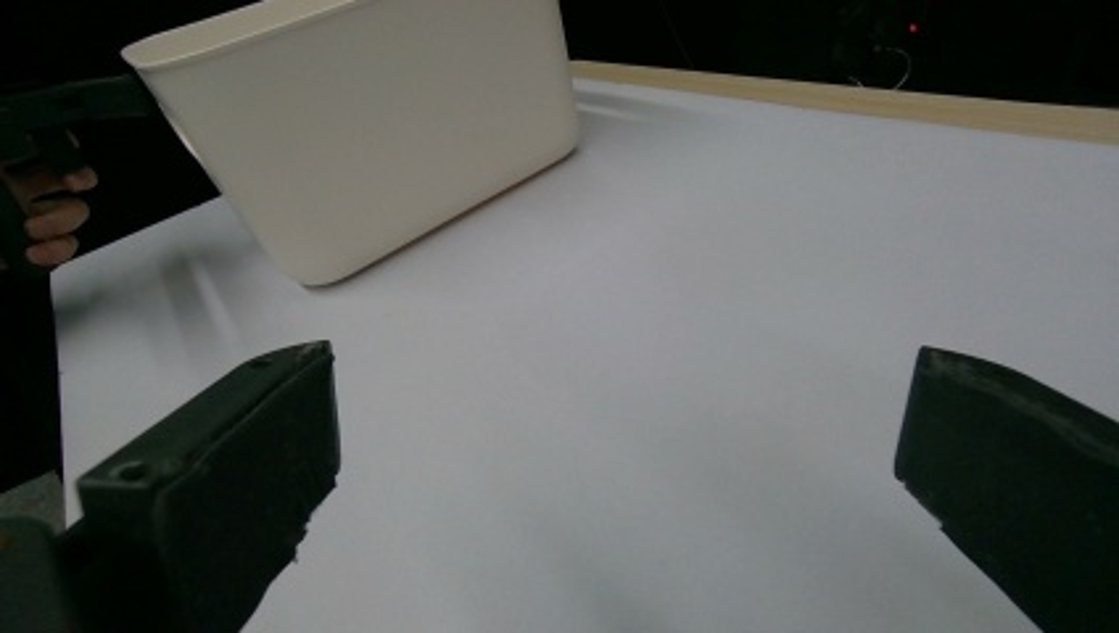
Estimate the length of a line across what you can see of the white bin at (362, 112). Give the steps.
Real size ≈ 23.6 cm
Edge pixels: (205, 170), (566, 58)
Size in the image = √((566 − 205)² + (170 − 58)²) = 378 px
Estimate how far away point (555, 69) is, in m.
0.394
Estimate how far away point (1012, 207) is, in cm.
27.4
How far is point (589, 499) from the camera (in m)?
0.205
